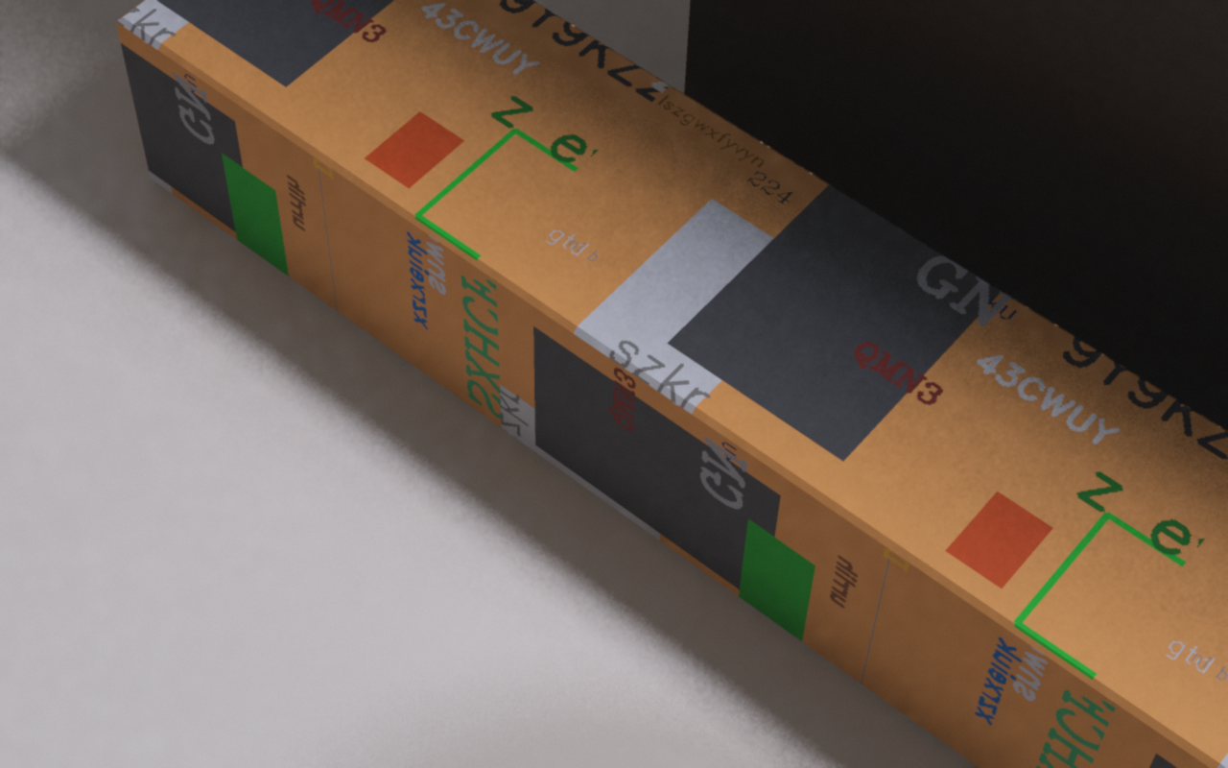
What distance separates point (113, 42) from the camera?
0.386 m

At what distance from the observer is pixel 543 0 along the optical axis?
393 millimetres

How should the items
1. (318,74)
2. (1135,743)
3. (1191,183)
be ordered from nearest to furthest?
(1135,743), (1191,183), (318,74)

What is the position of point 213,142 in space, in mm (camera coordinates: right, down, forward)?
(-59, -36, 344)

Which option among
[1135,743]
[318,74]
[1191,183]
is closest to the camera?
[1135,743]

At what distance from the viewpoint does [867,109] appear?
339 mm

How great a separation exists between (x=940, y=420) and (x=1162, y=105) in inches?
1.96

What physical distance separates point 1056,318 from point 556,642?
0.089m

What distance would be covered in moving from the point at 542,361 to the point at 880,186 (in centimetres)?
6.4

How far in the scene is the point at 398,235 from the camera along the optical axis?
0.323 metres

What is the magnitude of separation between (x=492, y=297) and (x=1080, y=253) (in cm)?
8.4

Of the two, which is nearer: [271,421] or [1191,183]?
[1191,183]

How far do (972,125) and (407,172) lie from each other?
0.260 feet

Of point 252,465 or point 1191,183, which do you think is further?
point 252,465

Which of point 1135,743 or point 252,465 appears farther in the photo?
point 252,465

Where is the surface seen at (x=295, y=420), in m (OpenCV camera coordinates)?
(-0.047, 0.005, 0.343)

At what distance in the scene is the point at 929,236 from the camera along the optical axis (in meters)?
0.350

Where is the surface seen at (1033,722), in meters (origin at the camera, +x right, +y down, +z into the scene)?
(0.053, 0.043, 0.294)

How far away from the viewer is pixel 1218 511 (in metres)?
0.293

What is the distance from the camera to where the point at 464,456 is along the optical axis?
34.0cm

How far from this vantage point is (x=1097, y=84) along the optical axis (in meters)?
0.306

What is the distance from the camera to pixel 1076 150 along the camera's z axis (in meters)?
0.317

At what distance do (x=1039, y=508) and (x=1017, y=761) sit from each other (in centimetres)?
3.5
